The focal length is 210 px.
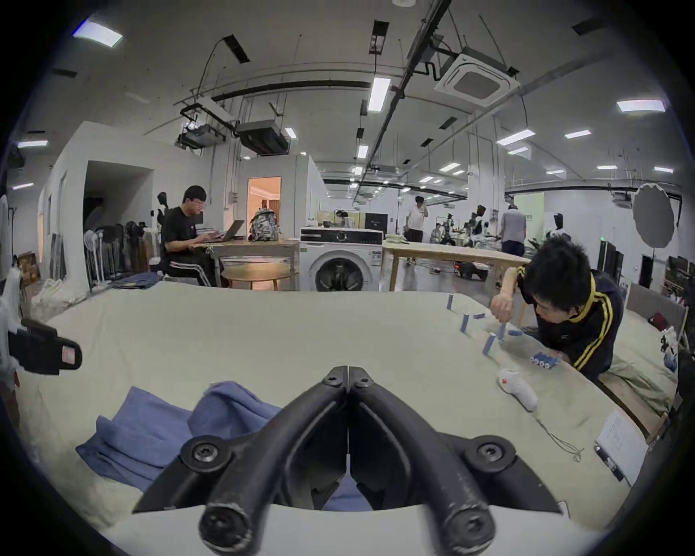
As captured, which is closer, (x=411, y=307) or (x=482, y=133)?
(x=411, y=307)

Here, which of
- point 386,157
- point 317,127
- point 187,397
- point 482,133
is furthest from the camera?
point 386,157

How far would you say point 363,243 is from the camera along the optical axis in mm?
1422

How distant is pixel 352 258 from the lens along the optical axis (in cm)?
144.7

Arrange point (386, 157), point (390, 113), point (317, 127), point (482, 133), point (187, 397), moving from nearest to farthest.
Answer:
point (187, 397) < point (390, 113) < point (482, 133) < point (317, 127) < point (386, 157)

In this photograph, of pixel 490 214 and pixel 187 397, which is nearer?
pixel 187 397

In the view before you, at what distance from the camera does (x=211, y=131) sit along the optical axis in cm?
376.5

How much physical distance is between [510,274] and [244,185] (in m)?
7.081

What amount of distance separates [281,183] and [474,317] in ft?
21.206

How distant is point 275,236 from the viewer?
1.620 meters

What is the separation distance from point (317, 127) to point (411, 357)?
311.08 inches

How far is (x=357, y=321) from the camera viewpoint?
2.247ft

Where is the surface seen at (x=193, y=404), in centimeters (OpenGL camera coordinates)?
(-29.6, -24.3, -27.2)

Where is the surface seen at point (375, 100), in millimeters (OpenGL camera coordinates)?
(535, 3424, -2963)

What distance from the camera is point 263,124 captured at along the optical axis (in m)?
3.943

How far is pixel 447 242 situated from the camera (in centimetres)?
614.1

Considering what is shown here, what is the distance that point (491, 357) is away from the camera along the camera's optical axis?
18.13 inches

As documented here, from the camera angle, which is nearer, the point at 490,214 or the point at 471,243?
the point at 471,243

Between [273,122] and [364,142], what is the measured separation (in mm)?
3667

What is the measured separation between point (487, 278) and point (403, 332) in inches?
161.67

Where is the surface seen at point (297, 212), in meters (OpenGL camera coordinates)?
(-1.532, 2.036, -6.034)

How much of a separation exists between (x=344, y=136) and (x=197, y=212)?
6.698 m

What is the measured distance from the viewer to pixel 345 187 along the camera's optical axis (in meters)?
7.316
